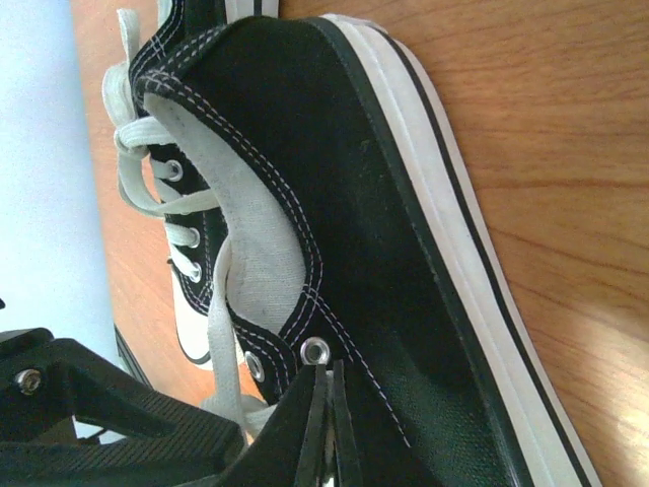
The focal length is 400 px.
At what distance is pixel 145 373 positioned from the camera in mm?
558

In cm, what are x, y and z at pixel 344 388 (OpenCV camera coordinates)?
(0.4, 2.9, 7.8)

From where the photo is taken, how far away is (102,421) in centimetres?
11.7

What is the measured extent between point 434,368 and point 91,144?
642mm

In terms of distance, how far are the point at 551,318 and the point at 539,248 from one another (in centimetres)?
1.8

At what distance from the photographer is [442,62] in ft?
0.37

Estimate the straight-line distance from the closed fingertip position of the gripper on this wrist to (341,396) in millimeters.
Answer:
20

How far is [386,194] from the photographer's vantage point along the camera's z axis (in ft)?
0.33

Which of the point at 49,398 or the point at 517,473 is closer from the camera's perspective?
the point at 517,473

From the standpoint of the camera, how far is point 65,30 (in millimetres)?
575

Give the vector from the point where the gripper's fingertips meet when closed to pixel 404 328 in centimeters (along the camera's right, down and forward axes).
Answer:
(2.0, -1.1, 0.9)

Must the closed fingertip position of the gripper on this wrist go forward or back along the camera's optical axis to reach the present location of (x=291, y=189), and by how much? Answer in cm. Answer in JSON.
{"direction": "forward", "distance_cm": 2.6}

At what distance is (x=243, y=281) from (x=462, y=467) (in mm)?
79

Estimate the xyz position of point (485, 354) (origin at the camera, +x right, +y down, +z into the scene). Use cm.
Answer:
(3.8, 2.6, 9.3)

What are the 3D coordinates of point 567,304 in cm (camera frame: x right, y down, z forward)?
(6.0, 1.5, 9.7)

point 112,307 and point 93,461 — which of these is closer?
point 93,461

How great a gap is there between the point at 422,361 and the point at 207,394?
0.932ft

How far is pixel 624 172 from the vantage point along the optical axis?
0.08 m

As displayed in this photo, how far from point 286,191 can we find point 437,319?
0.189 feet

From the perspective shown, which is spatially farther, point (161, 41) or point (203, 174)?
point (161, 41)

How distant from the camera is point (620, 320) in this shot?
8.9 cm

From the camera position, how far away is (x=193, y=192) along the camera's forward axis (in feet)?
0.61

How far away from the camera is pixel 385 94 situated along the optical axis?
10.2 cm

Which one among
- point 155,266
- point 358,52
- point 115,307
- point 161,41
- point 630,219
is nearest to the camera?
point 630,219

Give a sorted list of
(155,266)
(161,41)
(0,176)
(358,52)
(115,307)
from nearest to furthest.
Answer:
1. (358,52)
2. (161,41)
3. (155,266)
4. (0,176)
5. (115,307)

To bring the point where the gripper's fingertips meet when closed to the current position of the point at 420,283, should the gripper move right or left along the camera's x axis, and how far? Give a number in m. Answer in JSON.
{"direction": "right", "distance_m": 0.023}
